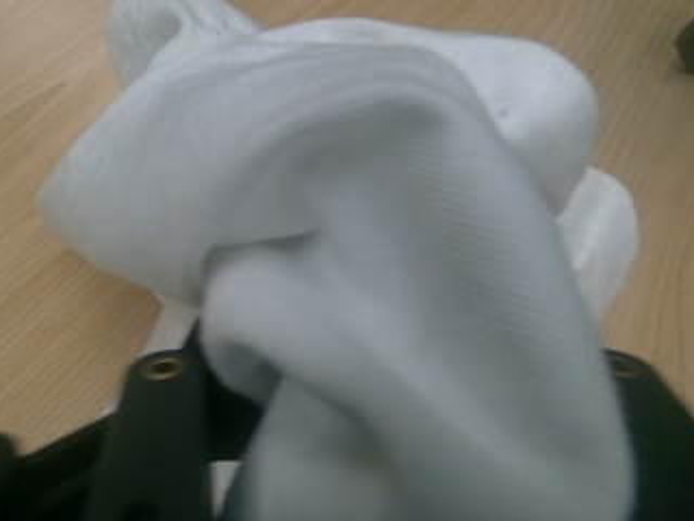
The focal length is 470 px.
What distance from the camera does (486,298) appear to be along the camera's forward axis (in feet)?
0.221

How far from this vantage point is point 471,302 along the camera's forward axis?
0.068m

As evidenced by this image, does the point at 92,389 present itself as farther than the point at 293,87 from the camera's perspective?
Yes

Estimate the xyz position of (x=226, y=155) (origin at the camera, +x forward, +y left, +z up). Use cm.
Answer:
(7.7, 2.0, 1.8)

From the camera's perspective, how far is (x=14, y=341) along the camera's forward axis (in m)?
0.149

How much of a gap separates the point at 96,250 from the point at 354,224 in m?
0.065

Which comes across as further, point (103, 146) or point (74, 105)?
point (74, 105)

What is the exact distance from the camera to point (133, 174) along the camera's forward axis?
89 millimetres

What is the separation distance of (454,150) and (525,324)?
0.026m

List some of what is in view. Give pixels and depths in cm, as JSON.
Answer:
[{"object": "cloth", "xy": [374, 218], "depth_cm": 7.4}]

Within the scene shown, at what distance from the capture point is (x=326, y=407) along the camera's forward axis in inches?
2.91

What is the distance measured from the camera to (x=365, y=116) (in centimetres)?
7.1

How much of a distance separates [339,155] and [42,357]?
13.2 centimetres

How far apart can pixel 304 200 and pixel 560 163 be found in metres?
0.061

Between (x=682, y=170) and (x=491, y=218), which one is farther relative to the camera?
(x=682, y=170)

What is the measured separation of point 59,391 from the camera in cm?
14.2

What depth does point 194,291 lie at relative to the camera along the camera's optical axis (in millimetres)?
91

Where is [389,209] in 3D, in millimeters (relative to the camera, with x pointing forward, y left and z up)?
(73, -6, 8)
